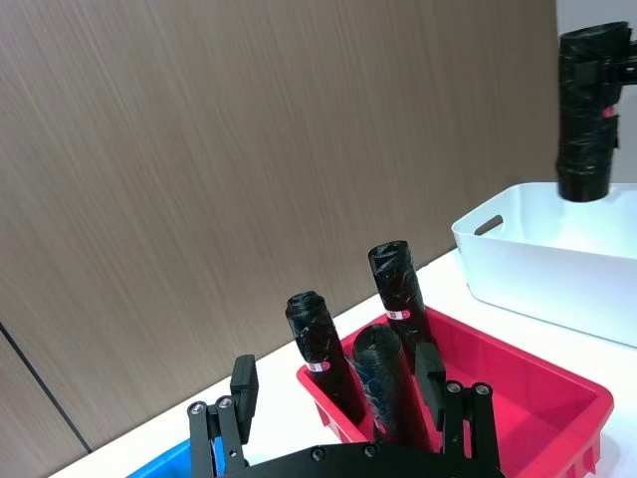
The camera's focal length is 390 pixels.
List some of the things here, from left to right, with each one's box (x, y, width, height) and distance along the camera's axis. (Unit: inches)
- red plastic bin: [297, 309, 316, 169]; 13.8 in
- white plastic bin: [452, 183, 185, 164]; 17.6 in

